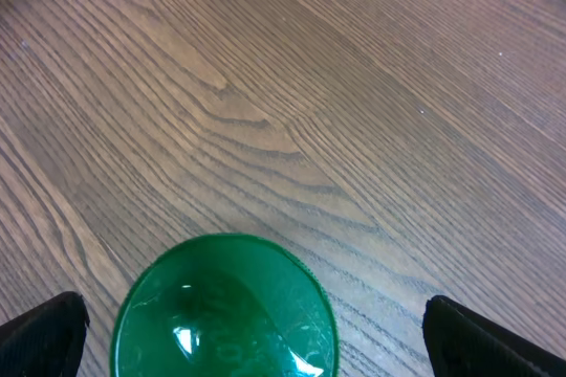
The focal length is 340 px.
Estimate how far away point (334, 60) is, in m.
0.24
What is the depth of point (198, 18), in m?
0.24
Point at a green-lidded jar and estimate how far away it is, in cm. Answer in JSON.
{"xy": [226, 312], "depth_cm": 9.8}
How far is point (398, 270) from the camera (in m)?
0.19
